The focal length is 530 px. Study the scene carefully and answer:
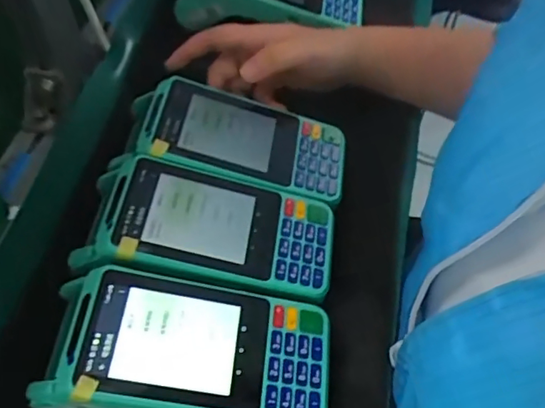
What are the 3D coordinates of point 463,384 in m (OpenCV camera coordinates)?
(0.074, 0.070, 0.206)

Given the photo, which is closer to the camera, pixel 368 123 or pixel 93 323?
pixel 93 323

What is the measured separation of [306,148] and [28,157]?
248 mm

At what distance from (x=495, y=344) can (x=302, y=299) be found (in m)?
0.156

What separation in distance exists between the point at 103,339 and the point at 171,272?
56mm

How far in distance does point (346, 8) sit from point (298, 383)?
1.159 feet

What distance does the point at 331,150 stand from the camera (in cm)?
40.8

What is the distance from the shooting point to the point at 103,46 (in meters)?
0.499

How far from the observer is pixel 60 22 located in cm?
45.5

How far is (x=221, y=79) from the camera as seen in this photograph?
0.443 metres

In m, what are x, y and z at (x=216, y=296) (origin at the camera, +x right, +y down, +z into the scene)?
(-0.034, 0.056, 0.321)

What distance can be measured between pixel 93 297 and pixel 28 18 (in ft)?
0.812

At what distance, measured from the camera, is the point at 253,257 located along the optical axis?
0.341m

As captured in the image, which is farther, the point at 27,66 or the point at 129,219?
the point at 27,66

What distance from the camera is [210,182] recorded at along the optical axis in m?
0.362

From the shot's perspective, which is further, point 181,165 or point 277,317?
point 181,165

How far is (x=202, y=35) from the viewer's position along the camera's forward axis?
411 millimetres

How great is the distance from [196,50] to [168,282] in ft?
0.655

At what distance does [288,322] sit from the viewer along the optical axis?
1.060 feet

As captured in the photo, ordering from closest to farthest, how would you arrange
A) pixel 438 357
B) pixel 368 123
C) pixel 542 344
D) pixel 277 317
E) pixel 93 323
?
1. pixel 542 344
2. pixel 438 357
3. pixel 93 323
4. pixel 277 317
5. pixel 368 123

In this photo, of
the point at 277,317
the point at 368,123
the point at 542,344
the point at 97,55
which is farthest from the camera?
the point at 97,55

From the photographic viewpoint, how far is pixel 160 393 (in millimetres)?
286

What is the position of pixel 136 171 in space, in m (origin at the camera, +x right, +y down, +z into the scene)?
(-0.090, -0.022, 0.353)
